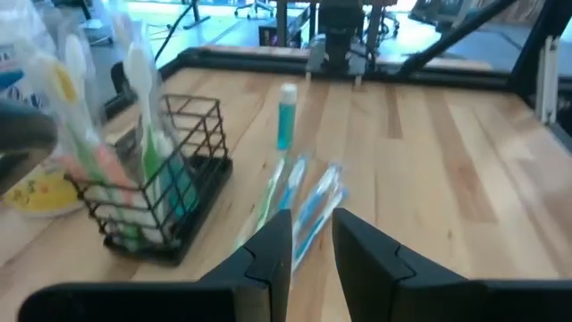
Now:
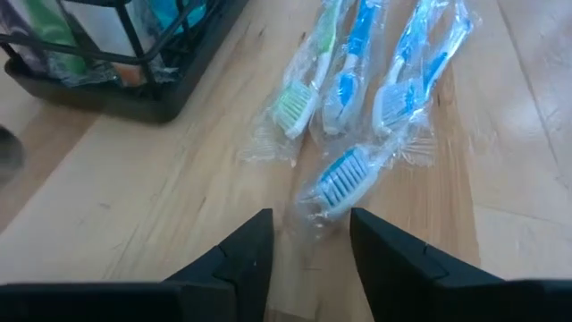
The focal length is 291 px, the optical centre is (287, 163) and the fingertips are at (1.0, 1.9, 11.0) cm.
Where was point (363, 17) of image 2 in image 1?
[285, 195]
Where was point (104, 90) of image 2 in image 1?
[146, 253]
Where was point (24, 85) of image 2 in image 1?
[109, 249]
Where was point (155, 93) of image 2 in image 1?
[170, 253]
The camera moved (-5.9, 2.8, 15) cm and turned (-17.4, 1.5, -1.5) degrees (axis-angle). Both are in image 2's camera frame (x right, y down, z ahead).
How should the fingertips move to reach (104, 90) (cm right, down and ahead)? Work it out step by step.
In image 1: (146, 253)
Lens distortion: small
Corrected for the turn = (146, 253) rotated by (17.4, -1.5, 1.5) degrees = (142, 159)
Disparity in y = 159 - 90 = 69 px
Pixels from centre = 159 - 163 = -4 px
Depth = (focal length × move down - pixels from centre × move ahead) / disparity = (291 × 2.8 - (-4) × 15) / 69 = (814.8 - (-60)) / 69 = 874.8 / 69 = 12.7 cm
Right of the camera = (x - centre x) × depth / focal length = (104 - 287) × 12.7 / 291 = -8.0 cm
Down from the camera = (y - centre y) × depth / focal length = (90 - 163) × 12.7 / 291 = -3.2 cm
From the fingertips = (right, down, depth) - fingertips = (-8.0, -3.2, 12.7) - (1.0, 1.9, 11.0) = (-9.0, -5.1, 1.7) cm
Between the fingers? no
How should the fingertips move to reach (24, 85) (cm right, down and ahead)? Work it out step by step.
In image 1: (109, 249)
Lens distortion: small
Corrected for the turn = (109, 249) rotated by (17.4, -1.5, 1.5) degrees = (105, 154)
Disparity in x = 105 - 24 = 81 px
Pixels from centre = 105 - 287 = -182 px
Depth = (focal length × move right - pixels from centre × move ahead) / disparity = (291 × (-5.9) - (-182) × 15) / 81 = (-1716.9 - (-2730)) / 81 = 1013.1 / 81 = 12.5 cm
Right of the camera ≈ -11.5 cm
Down from the camera ≈ -3.4 cm
From the fingertips = (right, down, depth) - fingertips = (-11.5, -3.4, 12.5) - (1.0, 1.9, 11.0) = (-12.5, -5.3, 1.5) cm
Between the fingers? no
